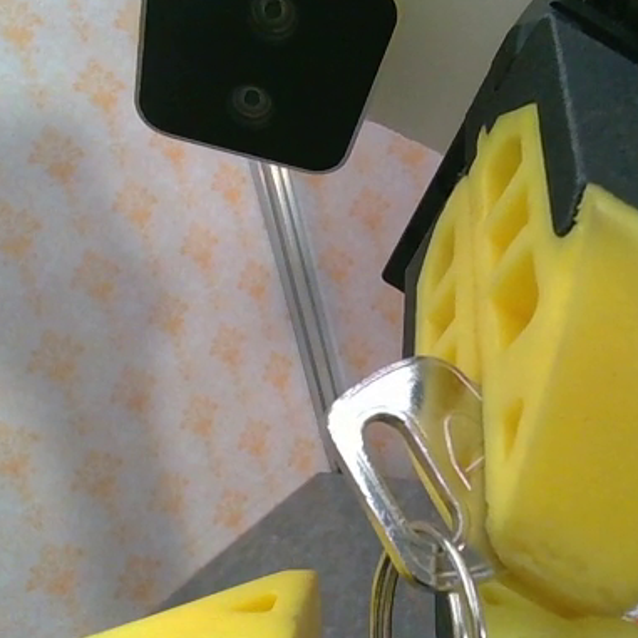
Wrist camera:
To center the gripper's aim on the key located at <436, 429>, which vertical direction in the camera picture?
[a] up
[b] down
[a] up
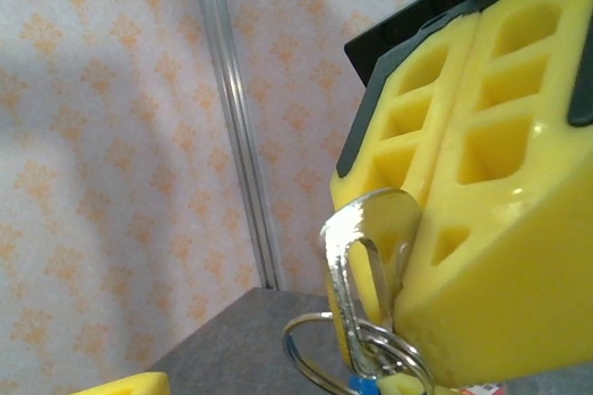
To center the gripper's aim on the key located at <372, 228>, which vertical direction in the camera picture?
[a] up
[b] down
[a] up
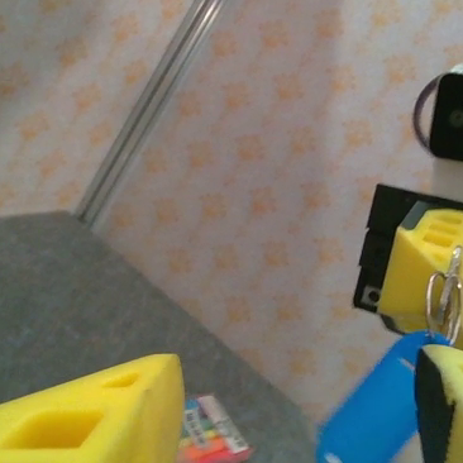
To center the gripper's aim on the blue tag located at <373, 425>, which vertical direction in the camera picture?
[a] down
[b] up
[a] down
